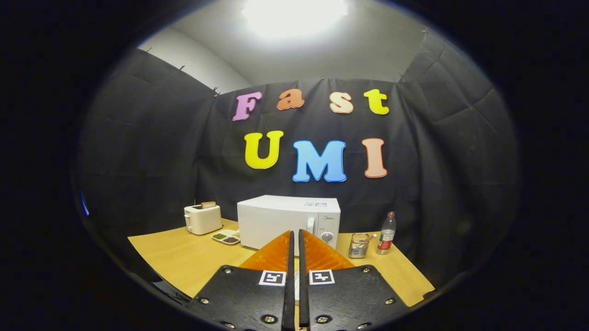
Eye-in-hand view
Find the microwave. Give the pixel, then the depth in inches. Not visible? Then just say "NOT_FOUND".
x=288, y=220, 19.2in
